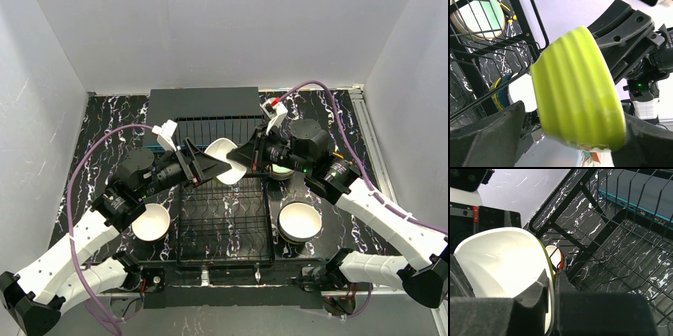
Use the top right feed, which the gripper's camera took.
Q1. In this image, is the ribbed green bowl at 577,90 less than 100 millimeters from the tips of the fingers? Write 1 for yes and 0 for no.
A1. 1

